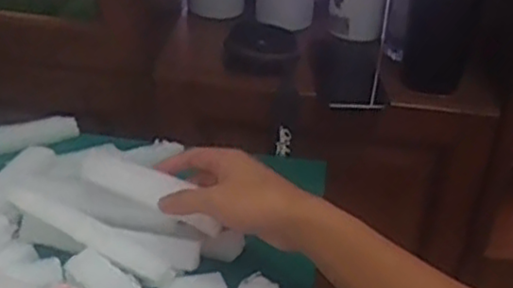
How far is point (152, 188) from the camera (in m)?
0.575
